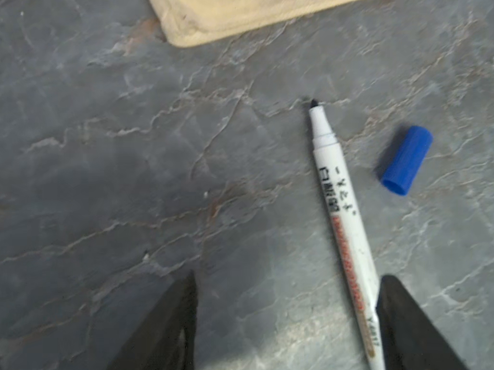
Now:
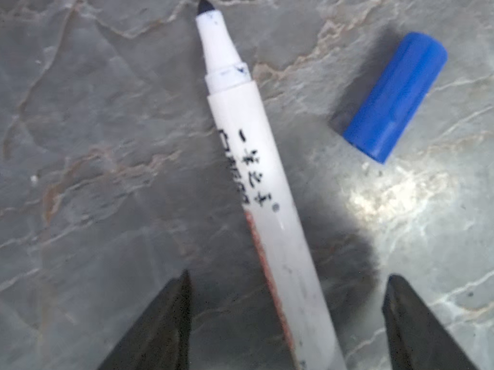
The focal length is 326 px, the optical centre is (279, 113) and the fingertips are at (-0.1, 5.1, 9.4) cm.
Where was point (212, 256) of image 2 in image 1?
[306, 253]
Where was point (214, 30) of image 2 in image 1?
[320, 115]
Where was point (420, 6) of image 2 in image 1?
[414, 113]
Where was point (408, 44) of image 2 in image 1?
[413, 131]
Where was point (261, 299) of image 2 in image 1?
[336, 285]
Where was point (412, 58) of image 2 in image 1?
[416, 138]
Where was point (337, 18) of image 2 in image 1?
[374, 116]
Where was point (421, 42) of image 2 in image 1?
[420, 130]
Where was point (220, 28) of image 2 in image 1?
[322, 114]
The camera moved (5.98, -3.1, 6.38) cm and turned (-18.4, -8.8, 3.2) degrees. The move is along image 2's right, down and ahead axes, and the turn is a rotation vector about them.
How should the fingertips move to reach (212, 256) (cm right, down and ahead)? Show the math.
Same point in image 1: (306, 253)
Lens distortion: small
With the camera's turn undone = (306, 253) rotated by (18.4, 8.8, -3.2) degrees = (358, 139)
Disparity in x = 358 - 212 = 146 px
Pixels from centre = 358 - 279 = 79 px
Depth = (focal length * move right - pixels from centre * move ahead) / disparity = (326 * 5.98 - 79 * 6.38) / 146 = (1949.48 - 504.02) / 146 = 1445.46 / 146 = 9.9 cm
Right of the camera ≈ -2.1 cm
Down from the camera ≈ 4.1 cm
Offset = (right, down, depth) - fingertips = (-2.1, 4.1, 9.9) - (-0.1, 5.1, 9.4) = (-2.0, -1.0, 0.5) cm
Between the fingers? maybe
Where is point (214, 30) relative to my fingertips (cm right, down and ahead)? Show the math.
Same point in image 1: (320, 115)
Lens distortion: small
With the camera's turn undone = (320, 115) rotated by (18.4, 8.8, -3.2) degrees = (373, 1)
Disparity in x = 373 - 214 = 159 px
Pixels from centre = 373 - 279 = 94 px
Depth = (focal length * move right - pixels from centre * move ahead) / disparity = (326 * 5.98 - 94 * 6.38) / 159 = (1949.48 - 599.72) / 159 = 1349.76 / 159 = 8.5 cm
Right of the camera ≈ -1.7 cm
Down from the camera ≈ -2.0 cm
Offset = (right, down, depth) - fingertips = (-1.7, -2.0, 8.5) - (-0.1, 5.1, 9.4) = (-1.6, -7.1, -0.9) cm
Between the fingers? no
